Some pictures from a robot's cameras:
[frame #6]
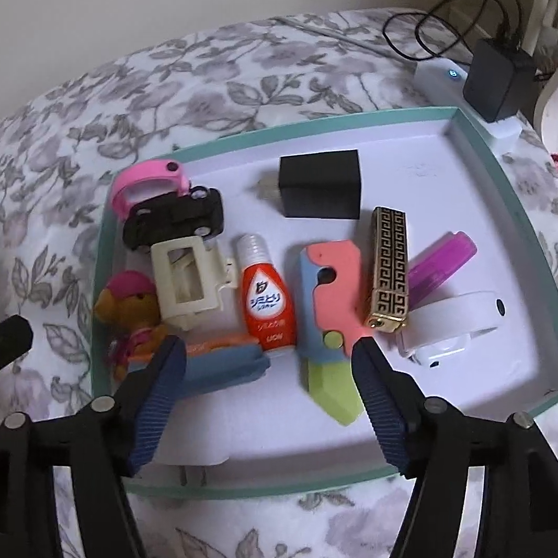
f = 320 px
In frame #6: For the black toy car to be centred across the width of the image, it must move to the right.
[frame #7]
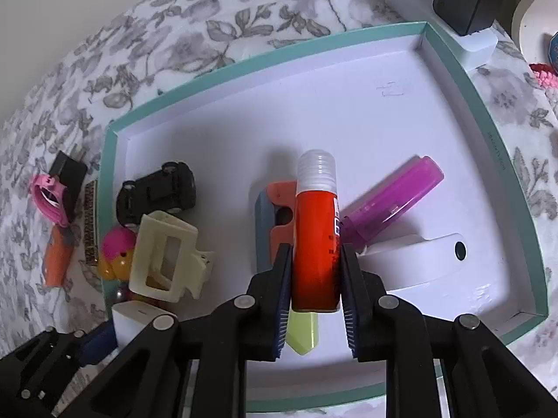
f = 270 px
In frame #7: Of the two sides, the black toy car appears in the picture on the left.
